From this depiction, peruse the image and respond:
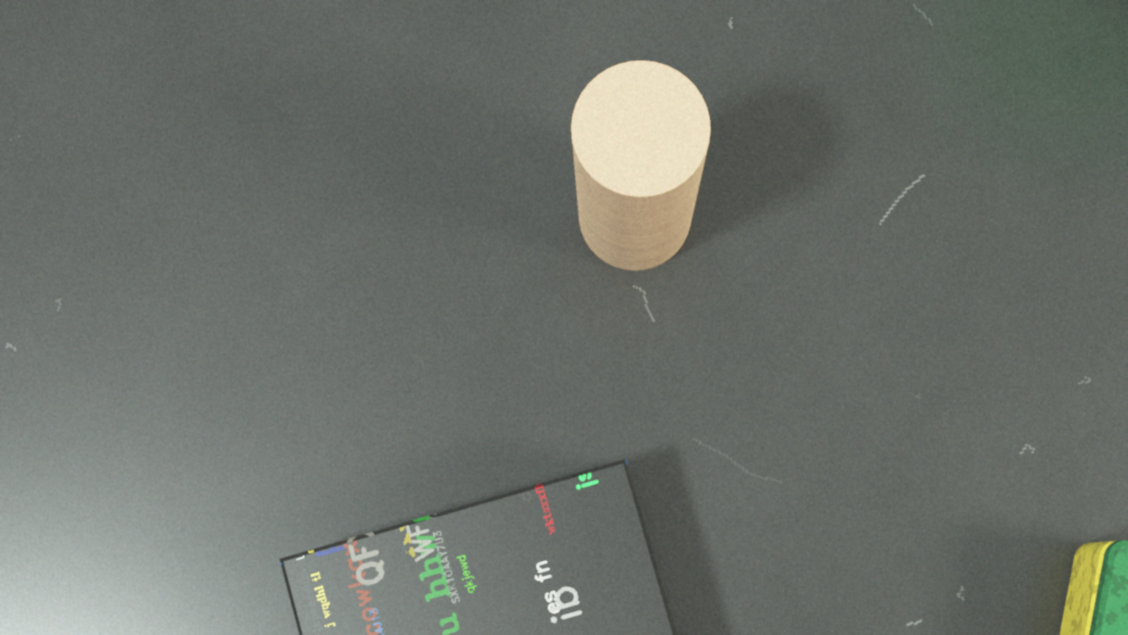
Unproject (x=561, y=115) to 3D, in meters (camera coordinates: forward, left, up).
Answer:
(0.418, 0.000, 0.043)

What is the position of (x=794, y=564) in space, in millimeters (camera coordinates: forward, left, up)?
(404, -47, -51)

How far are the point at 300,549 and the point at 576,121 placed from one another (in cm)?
12.2

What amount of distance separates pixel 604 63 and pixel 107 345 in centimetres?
12.1

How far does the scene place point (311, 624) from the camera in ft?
1.24

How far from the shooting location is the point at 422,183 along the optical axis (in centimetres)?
41.7

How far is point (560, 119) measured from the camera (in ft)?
1.37

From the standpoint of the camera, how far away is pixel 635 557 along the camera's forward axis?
0.38 metres

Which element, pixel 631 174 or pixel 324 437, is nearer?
pixel 631 174

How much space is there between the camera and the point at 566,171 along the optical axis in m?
0.42

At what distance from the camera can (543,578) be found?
1.236ft

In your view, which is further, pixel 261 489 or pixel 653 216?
pixel 261 489

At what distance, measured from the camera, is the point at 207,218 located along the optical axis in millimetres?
417

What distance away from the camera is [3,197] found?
1.373 ft

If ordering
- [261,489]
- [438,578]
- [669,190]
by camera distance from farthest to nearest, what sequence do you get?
1. [261,489]
2. [438,578]
3. [669,190]
